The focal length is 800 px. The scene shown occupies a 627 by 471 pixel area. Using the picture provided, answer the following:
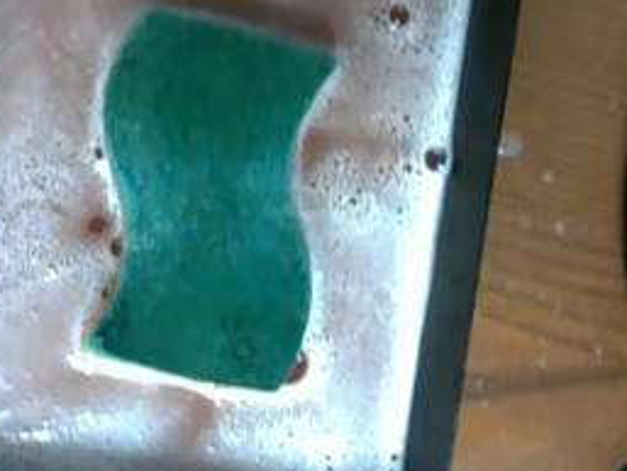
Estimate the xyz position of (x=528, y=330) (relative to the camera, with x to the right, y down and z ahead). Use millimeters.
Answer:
(81, 36, 307)

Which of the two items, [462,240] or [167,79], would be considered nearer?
[167,79]

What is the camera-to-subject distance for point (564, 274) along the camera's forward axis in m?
0.308

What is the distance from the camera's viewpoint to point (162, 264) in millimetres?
253

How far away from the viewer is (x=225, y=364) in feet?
0.851

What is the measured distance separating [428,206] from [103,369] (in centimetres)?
12.6

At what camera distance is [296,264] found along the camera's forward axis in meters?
0.261

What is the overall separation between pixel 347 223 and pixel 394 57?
61 mm

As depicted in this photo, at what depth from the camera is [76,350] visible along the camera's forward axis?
26.5cm

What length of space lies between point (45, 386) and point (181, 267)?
0.064m

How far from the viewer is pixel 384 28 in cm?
27.8

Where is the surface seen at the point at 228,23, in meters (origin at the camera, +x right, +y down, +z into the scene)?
(-0.029, -0.071, 0.264)

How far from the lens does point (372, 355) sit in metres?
0.283

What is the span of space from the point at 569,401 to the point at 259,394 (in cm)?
12.4

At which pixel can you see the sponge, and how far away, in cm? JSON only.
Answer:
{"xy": [211, 201], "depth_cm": 25.3}

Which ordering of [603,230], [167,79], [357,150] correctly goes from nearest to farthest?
1. [167,79]
2. [357,150]
3. [603,230]

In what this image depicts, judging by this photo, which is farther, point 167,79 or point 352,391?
point 352,391

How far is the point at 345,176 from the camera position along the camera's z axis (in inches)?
10.91
